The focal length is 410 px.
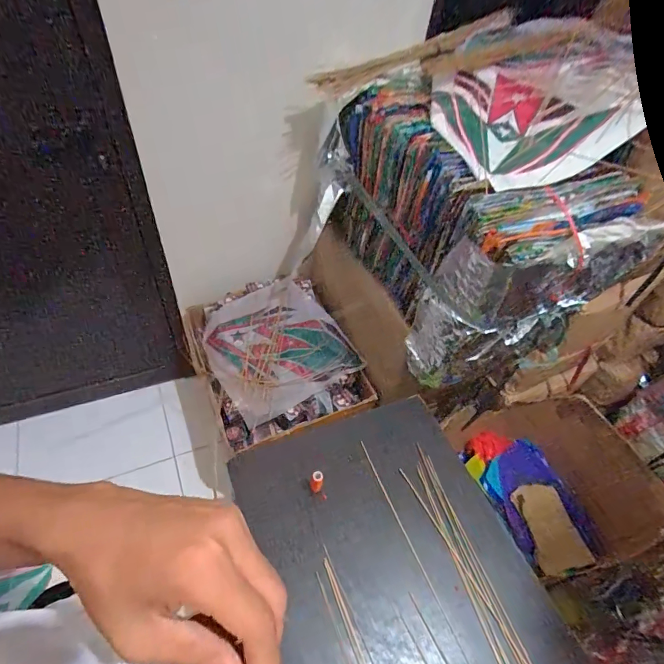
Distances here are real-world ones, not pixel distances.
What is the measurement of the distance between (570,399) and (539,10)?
1084 millimetres

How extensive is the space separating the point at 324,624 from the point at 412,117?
906 millimetres

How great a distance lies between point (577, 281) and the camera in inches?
30.37

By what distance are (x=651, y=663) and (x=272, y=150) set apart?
1423 millimetres

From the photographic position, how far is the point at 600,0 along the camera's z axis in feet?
3.704

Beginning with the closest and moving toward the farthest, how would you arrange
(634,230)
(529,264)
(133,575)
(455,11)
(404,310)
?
(133,575)
(529,264)
(634,230)
(404,310)
(455,11)

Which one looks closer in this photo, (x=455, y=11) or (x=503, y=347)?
(x=503, y=347)

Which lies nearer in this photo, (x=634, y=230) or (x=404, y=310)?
(x=634, y=230)

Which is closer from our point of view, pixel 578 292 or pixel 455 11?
pixel 578 292

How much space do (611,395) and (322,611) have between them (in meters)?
1.368

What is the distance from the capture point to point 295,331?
4.064 ft

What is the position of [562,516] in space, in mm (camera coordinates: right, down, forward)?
(715, 575, 1272)

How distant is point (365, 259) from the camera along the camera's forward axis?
1.108m

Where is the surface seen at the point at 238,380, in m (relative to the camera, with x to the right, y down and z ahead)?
(-0.263, 0.137, 1.120)

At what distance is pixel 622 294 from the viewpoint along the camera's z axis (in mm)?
1065

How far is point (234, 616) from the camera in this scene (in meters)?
0.195

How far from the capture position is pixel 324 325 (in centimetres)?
125.8

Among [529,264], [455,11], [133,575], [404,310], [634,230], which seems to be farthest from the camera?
[455,11]

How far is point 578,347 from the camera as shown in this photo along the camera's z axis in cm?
118.4

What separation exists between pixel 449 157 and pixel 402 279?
0.962ft

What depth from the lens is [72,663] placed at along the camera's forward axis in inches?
9.90

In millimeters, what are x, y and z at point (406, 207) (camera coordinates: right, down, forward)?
(158, -264, 887)

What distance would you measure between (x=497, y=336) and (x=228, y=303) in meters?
0.839
